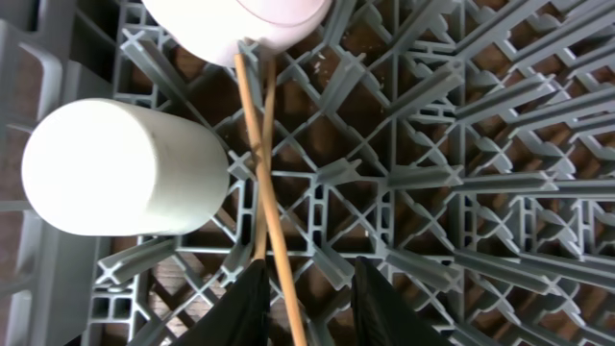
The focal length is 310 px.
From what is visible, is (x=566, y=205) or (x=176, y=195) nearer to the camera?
(x=176, y=195)

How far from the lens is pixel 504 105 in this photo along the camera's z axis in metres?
0.192

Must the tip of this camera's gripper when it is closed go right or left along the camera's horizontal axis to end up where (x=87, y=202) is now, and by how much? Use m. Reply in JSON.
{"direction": "left", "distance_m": 0.086}

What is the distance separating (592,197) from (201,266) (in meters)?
0.256

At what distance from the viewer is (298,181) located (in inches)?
9.00

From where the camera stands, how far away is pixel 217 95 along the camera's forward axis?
0.230 m

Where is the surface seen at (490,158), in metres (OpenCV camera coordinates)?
(0.140, -0.010, 0.233)

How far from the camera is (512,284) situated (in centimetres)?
17.3

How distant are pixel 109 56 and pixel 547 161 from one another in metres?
0.336

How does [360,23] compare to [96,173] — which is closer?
[96,173]

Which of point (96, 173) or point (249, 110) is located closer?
point (96, 173)

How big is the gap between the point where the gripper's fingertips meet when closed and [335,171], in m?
0.082

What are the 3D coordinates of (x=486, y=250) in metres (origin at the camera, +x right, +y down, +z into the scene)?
(0.140, 0.061, 0.237)

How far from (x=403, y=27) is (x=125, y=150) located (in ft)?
0.633

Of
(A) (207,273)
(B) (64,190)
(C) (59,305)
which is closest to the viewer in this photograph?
(B) (64,190)

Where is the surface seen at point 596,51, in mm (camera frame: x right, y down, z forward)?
(225, -93, 239)

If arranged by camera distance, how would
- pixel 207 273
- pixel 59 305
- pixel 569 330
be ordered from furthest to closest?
1. pixel 569 330
2. pixel 207 273
3. pixel 59 305

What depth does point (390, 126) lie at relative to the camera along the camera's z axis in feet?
0.763

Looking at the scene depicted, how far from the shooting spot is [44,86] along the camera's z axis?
0.159m

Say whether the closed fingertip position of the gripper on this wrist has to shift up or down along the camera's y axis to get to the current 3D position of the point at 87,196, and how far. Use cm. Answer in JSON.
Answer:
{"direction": "up", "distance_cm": 2.5}

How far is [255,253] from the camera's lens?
21.1 centimetres

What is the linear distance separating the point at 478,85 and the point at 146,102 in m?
0.251

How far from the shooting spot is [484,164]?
0.765 ft

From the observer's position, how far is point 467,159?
24.2 cm

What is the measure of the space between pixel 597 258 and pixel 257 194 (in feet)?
0.856

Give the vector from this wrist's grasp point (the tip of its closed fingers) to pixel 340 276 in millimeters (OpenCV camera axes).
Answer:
(18, 16, 57)

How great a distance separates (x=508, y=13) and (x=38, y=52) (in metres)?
0.261
